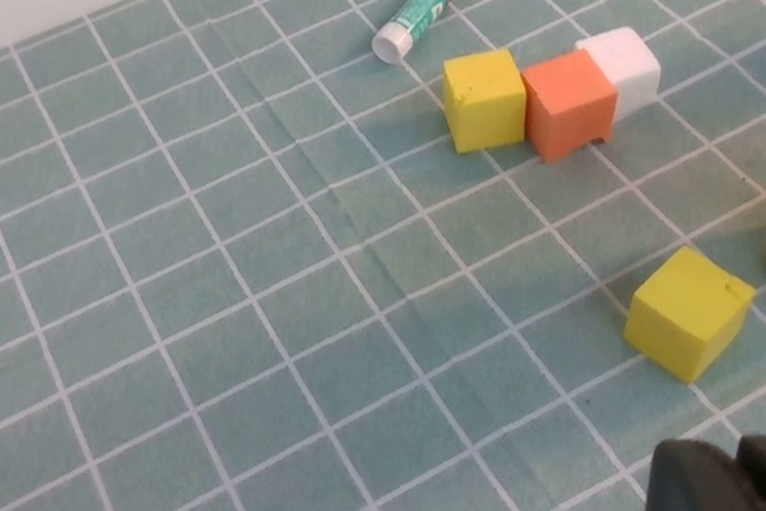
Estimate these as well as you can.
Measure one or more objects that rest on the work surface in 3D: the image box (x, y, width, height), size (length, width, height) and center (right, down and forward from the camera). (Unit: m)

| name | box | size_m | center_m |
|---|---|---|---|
| yellow cube | [624, 248, 131, 135] | [0.038, 0.038, 0.035] | [0.128, 0.028, 0.402] |
| orange cube | [522, 50, 96, 112] | [0.039, 0.035, 0.036] | [0.089, -0.071, 0.478] |
| yellow cube | [444, 48, 82, 106] | [0.038, 0.034, 0.036] | [0.050, -0.075, 0.484] |
| white cube | [574, 26, 86, 96] | [0.034, 0.029, 0.030] | [0.121, -0.092, 0.494] |

